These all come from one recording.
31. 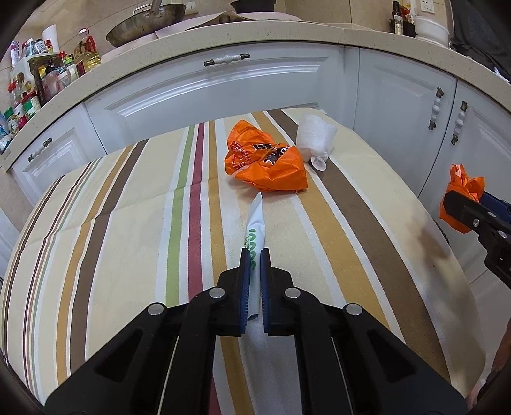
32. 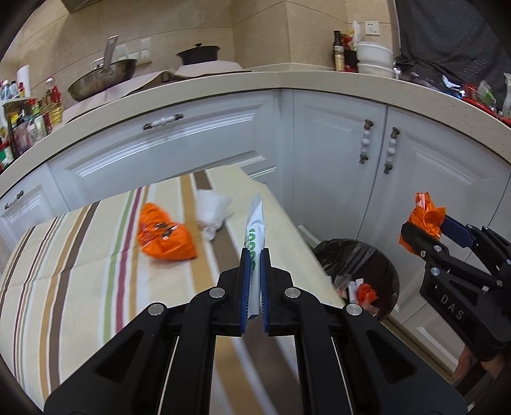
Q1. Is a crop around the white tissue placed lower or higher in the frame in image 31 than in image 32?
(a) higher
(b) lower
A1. a

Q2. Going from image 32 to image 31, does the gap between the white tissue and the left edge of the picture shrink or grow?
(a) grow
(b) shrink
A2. a

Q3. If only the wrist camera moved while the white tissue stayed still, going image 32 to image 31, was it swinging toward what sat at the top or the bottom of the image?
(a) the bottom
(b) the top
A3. a

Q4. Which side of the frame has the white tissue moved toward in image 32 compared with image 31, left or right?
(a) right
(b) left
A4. b

